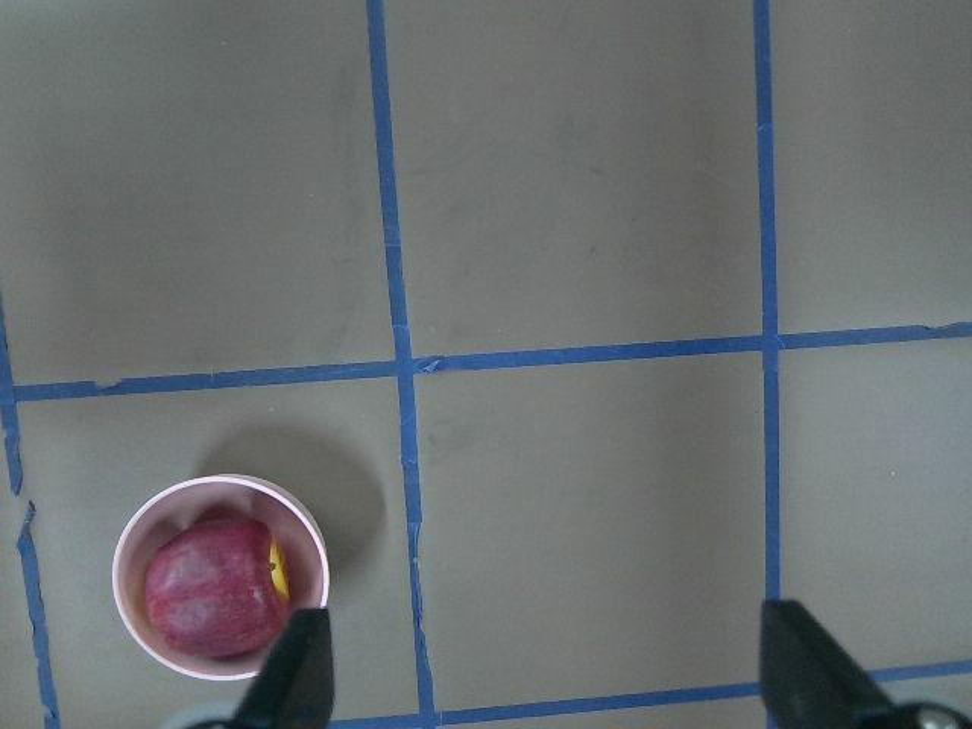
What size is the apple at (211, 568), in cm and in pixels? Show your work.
Physical size ≈ 7.4 cm
Edges: (204, 521), (226, 654)
Apparent size = √((226 - 204)² + (654 - 521)²) = 135 px
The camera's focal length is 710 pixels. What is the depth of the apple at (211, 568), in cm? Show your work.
Depth = focal length × physical size / apparent size = 710 × 7.4 / 135 = 38.9 cm
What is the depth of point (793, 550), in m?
0.471
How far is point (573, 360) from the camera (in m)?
0.447
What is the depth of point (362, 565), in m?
0.456
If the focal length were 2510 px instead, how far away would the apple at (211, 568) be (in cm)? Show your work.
Depth = focal length × physical size / apparent size = 2510 × 7.4 / 135 = 137.6 cm
